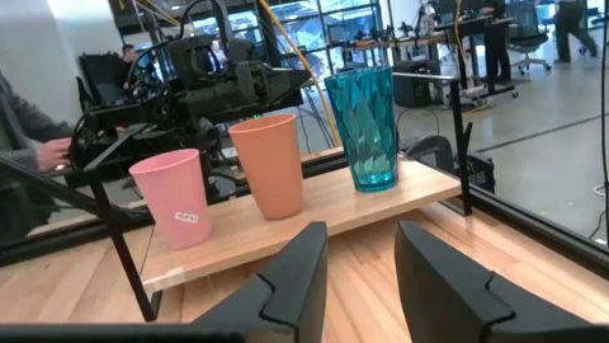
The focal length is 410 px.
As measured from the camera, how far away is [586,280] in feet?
1.185

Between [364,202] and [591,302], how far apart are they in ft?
0.859

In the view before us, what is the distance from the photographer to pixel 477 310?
0.062 metres

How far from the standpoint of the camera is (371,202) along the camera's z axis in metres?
0.519

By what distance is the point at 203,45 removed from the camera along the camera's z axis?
2.100ft

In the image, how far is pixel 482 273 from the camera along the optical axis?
7.4 centimetres

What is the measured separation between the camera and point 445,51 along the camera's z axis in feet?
15.106

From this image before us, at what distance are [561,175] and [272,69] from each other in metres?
2.606

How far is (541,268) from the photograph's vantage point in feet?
1.283

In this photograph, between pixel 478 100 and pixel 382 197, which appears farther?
pixel 478 100

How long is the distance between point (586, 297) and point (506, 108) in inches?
173.04

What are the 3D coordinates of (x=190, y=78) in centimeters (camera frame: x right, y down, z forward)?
(-17.4, -14.4, 64.0)

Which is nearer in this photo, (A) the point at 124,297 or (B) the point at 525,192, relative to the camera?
(A) the point at 124,297

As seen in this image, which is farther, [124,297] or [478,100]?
[478,100]

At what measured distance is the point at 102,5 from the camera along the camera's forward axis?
4.640 meters

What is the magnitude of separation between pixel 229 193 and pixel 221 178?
5.4cm

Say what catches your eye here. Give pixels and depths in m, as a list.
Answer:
- pink cup (170, 195): 0.482 m
- orange cup (268, 163): 0.501 m
- tumbler (364, 126): 0.527 m

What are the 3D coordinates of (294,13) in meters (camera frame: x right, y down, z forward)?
(-0.105, -1.831, 4.741)
